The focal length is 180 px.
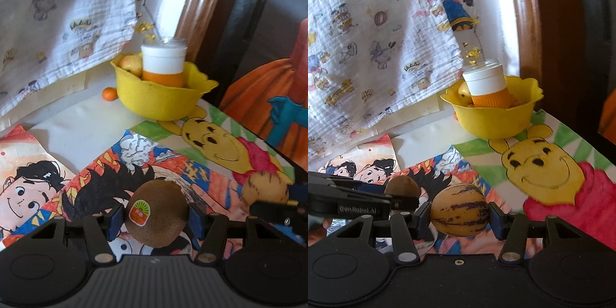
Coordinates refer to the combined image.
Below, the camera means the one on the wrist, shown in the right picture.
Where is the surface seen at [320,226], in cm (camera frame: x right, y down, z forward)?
(-15.1, 7.5, 13.2)

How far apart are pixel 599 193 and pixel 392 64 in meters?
0.493

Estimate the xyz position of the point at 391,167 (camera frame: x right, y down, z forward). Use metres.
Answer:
(-0.156, 0.030, 0.370)

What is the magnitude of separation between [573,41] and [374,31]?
51.7cm

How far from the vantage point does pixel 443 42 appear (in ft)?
1.141

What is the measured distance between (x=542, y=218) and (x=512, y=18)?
46.8 centimetres

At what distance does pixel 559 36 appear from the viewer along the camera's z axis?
0.335 metres

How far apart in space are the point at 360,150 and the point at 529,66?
1.612 feet

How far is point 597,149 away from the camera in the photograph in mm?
510

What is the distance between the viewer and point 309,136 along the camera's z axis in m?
0.298

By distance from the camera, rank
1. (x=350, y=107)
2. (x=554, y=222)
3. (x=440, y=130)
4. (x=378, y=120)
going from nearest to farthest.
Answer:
(x=554, y=222) < (x=350, y=107) < (x=378, y=120) < (x=440, y=130)

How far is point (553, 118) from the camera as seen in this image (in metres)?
0.398

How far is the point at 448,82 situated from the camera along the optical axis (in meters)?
0.405

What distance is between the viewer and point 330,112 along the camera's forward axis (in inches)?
11.89

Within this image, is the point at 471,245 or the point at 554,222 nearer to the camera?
the point at 554,222

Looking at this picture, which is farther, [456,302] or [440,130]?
[440,130]

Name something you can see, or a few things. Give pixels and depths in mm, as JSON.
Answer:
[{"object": "printed white cloth", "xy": [363, 59], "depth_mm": 293}, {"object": "kiwi", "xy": [402, 186], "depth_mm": 216}]

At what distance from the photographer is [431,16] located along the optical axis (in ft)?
0.995
